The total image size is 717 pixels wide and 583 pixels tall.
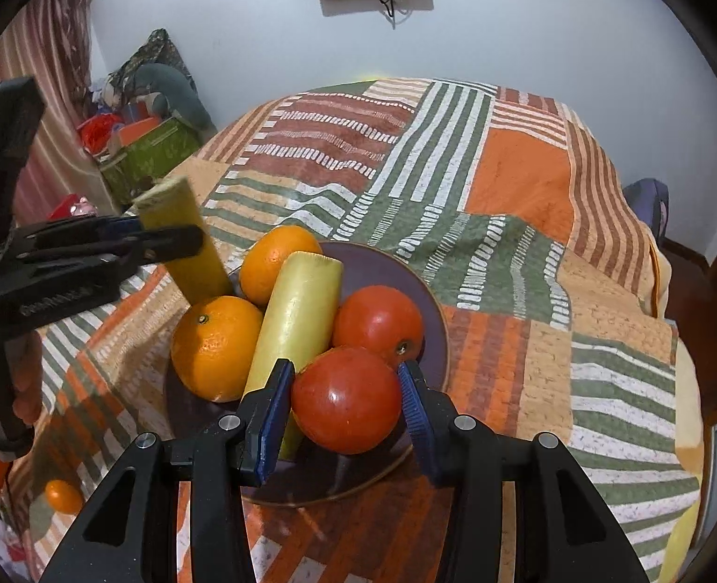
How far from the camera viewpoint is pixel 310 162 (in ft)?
1.020

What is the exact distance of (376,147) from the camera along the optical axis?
328mm

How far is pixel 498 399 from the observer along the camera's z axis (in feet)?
0.460

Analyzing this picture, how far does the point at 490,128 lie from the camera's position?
12.28 inches

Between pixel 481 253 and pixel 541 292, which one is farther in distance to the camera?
pixel 481 253

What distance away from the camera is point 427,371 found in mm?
149

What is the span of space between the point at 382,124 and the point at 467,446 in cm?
37.5

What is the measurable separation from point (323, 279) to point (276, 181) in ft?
0.695

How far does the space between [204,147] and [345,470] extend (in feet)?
1.470

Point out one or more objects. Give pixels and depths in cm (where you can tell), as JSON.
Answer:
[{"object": "striped bedspread", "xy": [516, 185], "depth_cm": 25.1}, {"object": "red tomato", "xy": [346, 400], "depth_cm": 9.6}, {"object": "dark plate", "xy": [427, 311]}]

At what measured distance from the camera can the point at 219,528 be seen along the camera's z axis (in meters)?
0.037

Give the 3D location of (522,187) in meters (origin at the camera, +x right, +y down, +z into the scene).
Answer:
(0.169, -0.106, 0.247)

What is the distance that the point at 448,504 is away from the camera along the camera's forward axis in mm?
107

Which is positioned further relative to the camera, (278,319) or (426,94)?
(426,94)

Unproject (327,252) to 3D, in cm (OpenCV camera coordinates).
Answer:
(-2.4, -3.1, 22.5)

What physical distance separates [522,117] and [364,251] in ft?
1.130

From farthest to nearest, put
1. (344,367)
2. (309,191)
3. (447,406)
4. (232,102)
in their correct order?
1. (232,102)
2. (309,191)
3. (344,367)
4. (447,406)

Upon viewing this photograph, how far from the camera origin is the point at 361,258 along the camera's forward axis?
0.215 meters
